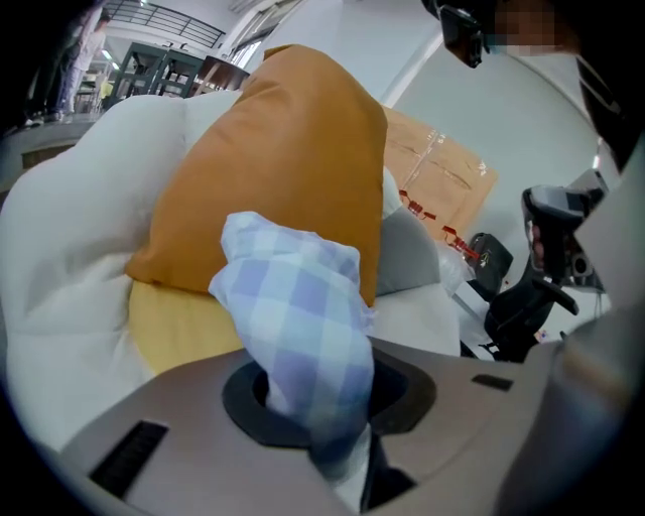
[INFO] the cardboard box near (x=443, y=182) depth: 0.638 metres
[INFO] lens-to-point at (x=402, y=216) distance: 0.420 metres
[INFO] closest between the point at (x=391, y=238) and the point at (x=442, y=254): The point at (x=391, y=238)
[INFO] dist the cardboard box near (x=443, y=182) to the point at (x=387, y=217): 0.578 metres
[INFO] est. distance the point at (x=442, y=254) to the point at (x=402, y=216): 0.283 metres
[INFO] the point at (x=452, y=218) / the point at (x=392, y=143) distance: 0.530 metres
